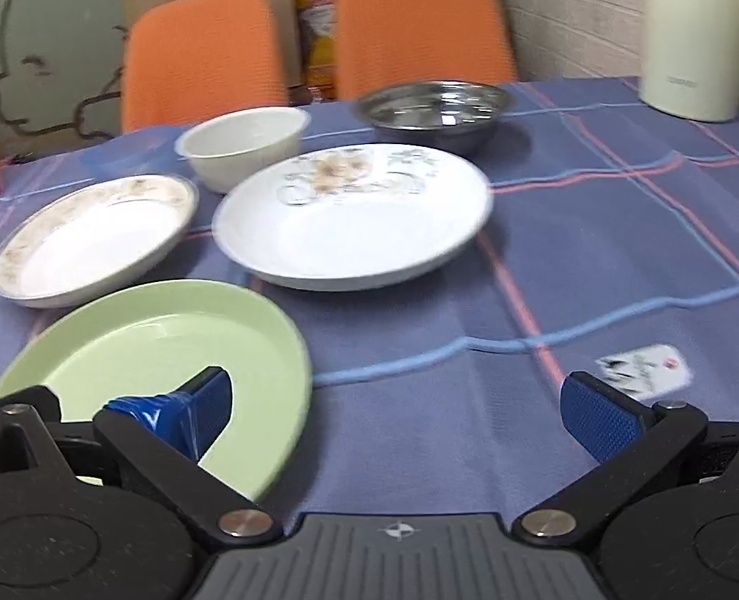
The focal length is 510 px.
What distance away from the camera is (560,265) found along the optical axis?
297 mm

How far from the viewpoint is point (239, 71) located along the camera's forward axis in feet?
3.005

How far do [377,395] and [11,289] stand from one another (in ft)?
0.908

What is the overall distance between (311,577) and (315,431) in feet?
0.579

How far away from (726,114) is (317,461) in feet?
1.823

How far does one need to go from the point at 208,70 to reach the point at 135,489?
3.328 ft

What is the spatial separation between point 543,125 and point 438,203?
0.208 metres

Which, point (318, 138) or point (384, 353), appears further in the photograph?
point (318, 138)

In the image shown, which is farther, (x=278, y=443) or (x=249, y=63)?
(x=249, y=63)

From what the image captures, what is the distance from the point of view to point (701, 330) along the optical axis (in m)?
0.235

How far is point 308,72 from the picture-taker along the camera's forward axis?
1.260 meters

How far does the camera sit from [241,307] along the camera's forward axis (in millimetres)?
275

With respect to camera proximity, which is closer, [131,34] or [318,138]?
[318,138]

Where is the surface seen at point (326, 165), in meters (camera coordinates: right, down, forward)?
(-0.035, -0.105, 0.397)

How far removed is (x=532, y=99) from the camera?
54.0 centimetres

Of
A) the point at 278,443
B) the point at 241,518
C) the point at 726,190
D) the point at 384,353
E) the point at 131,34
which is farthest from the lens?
the point at 131,34

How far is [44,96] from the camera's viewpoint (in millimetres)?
1378

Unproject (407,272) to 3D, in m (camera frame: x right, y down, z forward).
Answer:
(0.020, -0.014, 0.268)

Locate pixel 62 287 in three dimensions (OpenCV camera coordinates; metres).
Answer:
(-0.225, -0.004, 0.331)

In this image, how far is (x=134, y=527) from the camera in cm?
5.4

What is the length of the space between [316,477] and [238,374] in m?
0.074

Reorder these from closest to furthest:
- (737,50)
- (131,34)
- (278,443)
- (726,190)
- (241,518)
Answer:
1. (241,518)
2. (278,443)
3. (726,190)
4. (737,50)
5. (131,34)

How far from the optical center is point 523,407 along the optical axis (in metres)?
0.218
